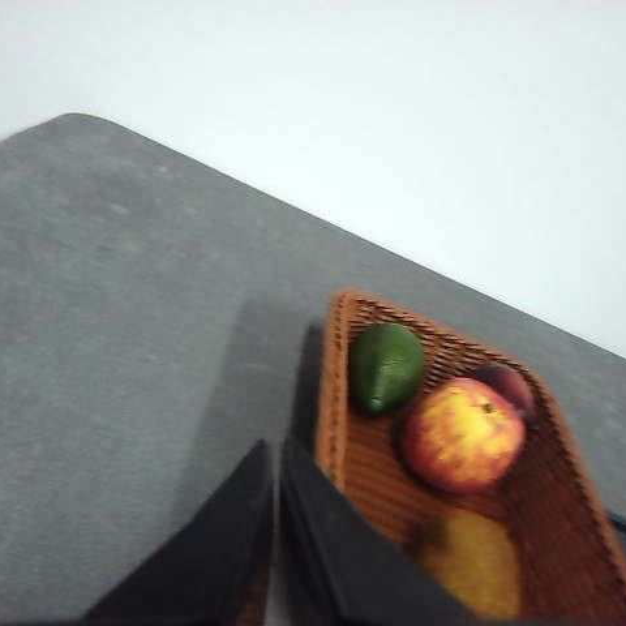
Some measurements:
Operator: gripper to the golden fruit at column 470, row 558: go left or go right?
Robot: right
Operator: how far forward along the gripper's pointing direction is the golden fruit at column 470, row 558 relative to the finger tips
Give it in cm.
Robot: around 13.3 cm
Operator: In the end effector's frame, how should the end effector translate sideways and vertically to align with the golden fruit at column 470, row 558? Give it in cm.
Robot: right: 9.6 cm, then down: 15.0 cm
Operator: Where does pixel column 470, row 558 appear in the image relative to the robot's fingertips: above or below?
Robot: below
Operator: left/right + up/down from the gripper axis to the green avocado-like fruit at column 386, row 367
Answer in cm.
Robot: right: 7.5 cm, then down: 10.9 cm
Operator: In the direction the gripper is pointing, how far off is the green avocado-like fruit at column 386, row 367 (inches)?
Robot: around 10.6 in
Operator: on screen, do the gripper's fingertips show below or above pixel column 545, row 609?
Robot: above
